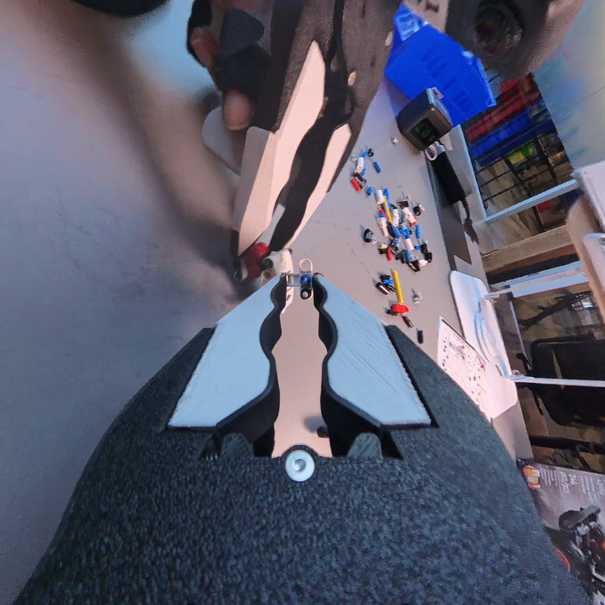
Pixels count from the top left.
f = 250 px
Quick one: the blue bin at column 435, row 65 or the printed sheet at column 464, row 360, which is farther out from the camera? The blue bin
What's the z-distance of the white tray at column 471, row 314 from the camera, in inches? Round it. 16 inches
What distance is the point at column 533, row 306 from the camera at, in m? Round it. 3.29 meters
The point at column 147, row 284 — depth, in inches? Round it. 6 inches
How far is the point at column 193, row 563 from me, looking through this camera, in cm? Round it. 4 centimeters
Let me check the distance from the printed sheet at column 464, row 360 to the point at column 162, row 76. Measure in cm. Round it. 44 centimeters
